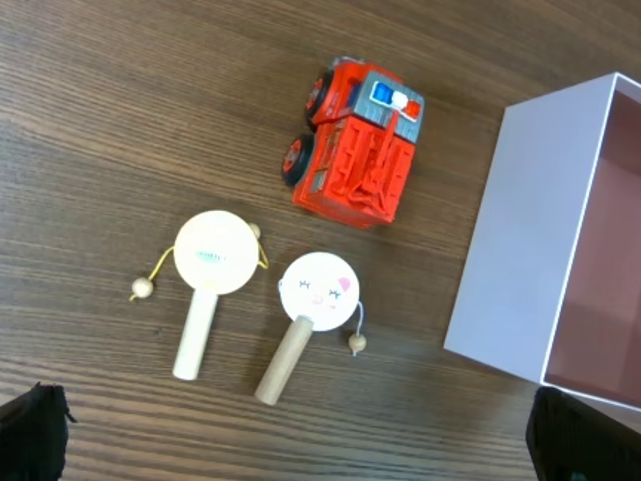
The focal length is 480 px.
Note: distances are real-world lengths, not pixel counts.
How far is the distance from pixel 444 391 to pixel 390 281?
0.310 feet

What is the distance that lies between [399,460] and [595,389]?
19.0 centimetres

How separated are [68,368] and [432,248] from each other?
0.251 m

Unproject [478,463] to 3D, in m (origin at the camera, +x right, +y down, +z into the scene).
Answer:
(0.121, 0.172, 0.374)

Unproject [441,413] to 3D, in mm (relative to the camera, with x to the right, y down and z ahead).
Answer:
(89, 128, 360)

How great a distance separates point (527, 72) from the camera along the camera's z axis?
386 millimetres

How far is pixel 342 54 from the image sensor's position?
1.075ft

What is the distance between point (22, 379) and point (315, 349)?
174 mm

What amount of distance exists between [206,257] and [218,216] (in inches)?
1.00

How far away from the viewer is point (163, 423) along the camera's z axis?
289 mm

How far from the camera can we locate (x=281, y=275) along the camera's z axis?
0.314 m

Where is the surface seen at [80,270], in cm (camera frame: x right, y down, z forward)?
(-13.8, 1.7, 27.0)

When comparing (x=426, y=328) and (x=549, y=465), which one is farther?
(x=426, y=328)

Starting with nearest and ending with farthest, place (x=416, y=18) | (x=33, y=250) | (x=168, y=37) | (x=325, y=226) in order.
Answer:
(x=33, y=250) < (x=168, y=37) < (x=325, y=226) < (x=416, y=18)

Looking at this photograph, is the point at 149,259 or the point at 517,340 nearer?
the point at 149,259

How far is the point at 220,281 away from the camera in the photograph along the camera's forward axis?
11.15 inches

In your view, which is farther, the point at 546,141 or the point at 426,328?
the point at 426,328

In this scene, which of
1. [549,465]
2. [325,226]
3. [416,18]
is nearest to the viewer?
[549,465]

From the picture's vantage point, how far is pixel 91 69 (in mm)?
271

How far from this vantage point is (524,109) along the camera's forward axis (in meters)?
0.355

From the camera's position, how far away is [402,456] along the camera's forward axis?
1.145 ft

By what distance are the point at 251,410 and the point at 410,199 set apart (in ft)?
0.592

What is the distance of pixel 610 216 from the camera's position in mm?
417
